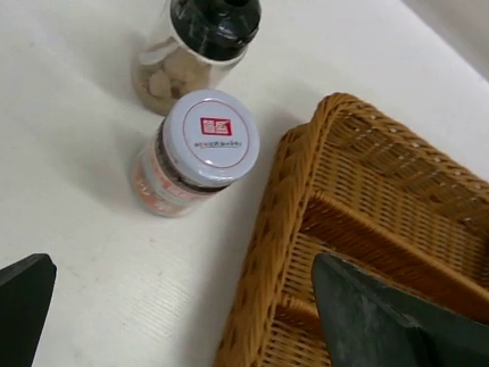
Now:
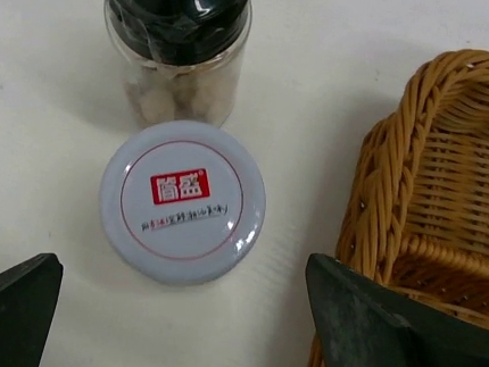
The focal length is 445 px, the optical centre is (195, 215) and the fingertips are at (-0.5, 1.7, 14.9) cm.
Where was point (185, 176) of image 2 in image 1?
[219, 122]
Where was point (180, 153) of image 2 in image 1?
[217, 109]
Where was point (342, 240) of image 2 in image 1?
[266, 198]
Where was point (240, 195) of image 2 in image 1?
[247, 139]
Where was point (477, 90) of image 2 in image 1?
[348, 118]
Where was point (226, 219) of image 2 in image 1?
[240, 150]
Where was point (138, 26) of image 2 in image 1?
[200, 29]
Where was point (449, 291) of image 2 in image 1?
[322, 234]
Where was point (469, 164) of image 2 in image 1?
[335, 165]
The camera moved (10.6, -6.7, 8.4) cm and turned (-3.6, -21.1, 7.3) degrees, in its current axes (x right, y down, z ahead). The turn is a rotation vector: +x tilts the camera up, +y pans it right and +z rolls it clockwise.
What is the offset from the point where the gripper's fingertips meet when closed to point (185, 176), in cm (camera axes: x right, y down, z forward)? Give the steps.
In image 1: (219, 122)
Lens distortion: small
With the camera's turn undone = (219, 122) rotated by (3.6, 21.1, -7.3) degrees = (380, 69)
Disparity in x = 380 − 185 = 195 px
Pixels from centre = 380 − 195 = 185 px
Depth = (focal length × move right − pixels from centre × move ahead) ÷ disparity = (445 × 10.6 − 185 × 8.4) ÷ 195 = (4717 − 1554) ÷ 195 = 3163 ÷ 195 = 16.2 cm
Right of the camera = (x − centre x) × depth ÷ focal length = (185 − 195) × 16.2 ÷ 445 = -0.4 cm
Down from the camera = (y − centre y) × depth ÷ focal length = (176 − 215) × 16.2 ÷ 445 = -1.4 cm
From the fingertips = (right, down, depth) − fingertips = (-0.4, -1.4, 16.2) − (-0.5, 1.7, 14.9) = (0.1, -3.1, 1.3) cm
Between the fingers? no
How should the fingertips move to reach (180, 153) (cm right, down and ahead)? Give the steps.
In image 1: (217, 109)
Lens distortion: small
With the camera's turn undone = (217, 109) rotated by (3.6, 21.1, -7.3) degrees = (376, 55)
Disparity in x = 376 − 180 = 196 px
Pixels from centre = 376 − 195 = 181 px
Depth = (focal length × move right − pixels from centre × move ahead) ÷ disparity = (445 × 10.6 − 181 × 8.4) ÷ 196 = (4717 − 1520.4) ÷ 196 = 3196.6 ÷ 196 = 16.3 cm
Right of the camera = (x − centre x) × depth ÷ focal length = (180 − 195) × 16.3 ÷ 445 = -0.5 cm
Down from the camera = (y − centre y) × depth ÷ focal length = (153 − 215) × 16.3 ÷ 445 = -2.3 cm
From the fingertips = (right, down, depth) − fingertips = (-0.5, -2.3, 16.3) − (-0.5, 1.7, 14.9) = (0.0, -4.0, 1.4) cm
Between the fingers? no
